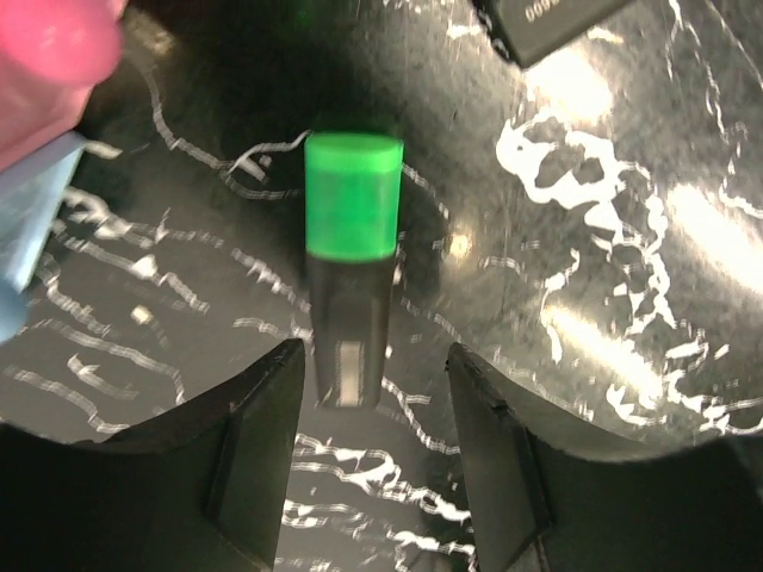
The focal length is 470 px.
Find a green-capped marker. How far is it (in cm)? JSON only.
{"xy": [353, 169], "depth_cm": 12.1}
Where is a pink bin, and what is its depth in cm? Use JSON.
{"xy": [60, 44], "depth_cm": 7.7}
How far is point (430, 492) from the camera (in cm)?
23.7
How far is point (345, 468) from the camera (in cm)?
22.1
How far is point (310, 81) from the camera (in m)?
0.12
